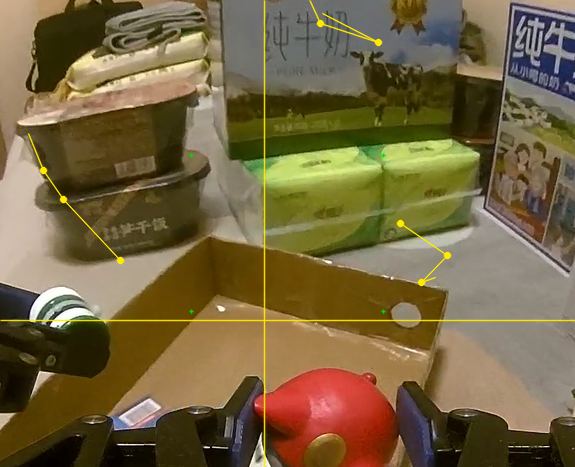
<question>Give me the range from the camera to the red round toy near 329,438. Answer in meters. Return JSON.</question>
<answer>{"answer_m": 0.113}</answer>
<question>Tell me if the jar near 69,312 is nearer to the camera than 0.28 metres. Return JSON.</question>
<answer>{"answer": true}</answer>
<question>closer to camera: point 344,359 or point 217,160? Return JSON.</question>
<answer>{"answer": "point 344,359"}</answer>
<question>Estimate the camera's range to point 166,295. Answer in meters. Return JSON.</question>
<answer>{"answer_m": 0.372}</answer>
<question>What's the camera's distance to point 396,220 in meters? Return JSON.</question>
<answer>{"answer_m": 0.513}</answer>
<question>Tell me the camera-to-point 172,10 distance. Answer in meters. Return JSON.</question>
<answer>{"answer_m": 1.061}</answer>
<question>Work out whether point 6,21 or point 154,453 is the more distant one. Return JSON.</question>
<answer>{"answer": "point 6,21"}</answer>
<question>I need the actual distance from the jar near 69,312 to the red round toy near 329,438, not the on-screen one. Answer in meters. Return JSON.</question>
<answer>{"answer_m": 0.131}</answer>
